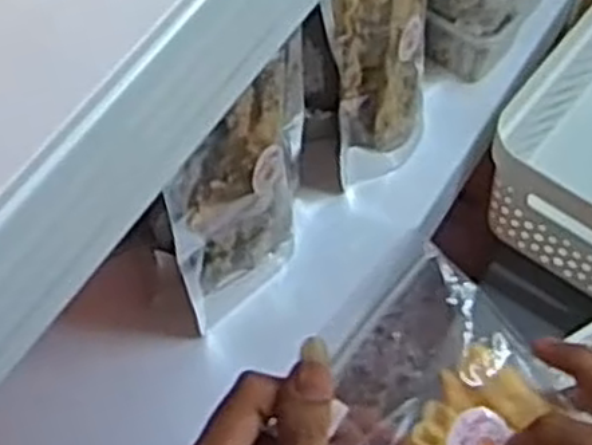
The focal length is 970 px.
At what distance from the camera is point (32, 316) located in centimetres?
24.1

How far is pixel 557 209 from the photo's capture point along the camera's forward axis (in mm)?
701

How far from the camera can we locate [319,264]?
2.217 ft

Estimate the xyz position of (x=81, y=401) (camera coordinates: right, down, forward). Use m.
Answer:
(-0.133, 0.111, 0.605)

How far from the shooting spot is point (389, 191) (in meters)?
0.70

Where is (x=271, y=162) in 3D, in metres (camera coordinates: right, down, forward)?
(-0.014, -0.034, 0.561)

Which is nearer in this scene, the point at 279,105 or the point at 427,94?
the point at 279,105

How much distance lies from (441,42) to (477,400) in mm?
388

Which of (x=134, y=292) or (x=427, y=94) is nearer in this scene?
(x=134, y=292)

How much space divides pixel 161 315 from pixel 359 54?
21.0 cm

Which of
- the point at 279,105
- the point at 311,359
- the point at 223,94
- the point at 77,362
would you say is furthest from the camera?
the point at 77,362

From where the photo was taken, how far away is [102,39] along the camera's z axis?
0.23m

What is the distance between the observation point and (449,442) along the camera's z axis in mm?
379

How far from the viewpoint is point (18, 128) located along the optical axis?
0.730 ft

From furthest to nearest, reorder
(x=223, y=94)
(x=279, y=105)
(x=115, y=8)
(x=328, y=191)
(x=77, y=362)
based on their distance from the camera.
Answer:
(x=328, y=191), (x=77, y=362), (x=279, y=105), (x=223, y=94), (x=115, y=8)

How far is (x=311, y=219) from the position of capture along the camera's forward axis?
67.7cm

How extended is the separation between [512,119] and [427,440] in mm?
381

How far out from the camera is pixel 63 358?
0.61 m

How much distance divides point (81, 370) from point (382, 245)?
8.81 inches

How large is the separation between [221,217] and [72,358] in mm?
144

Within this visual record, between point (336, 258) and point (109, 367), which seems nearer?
point (109, 367)

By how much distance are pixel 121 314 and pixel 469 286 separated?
299 mm

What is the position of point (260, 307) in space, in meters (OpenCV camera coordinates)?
(-0.024, 0.057, 0.654)
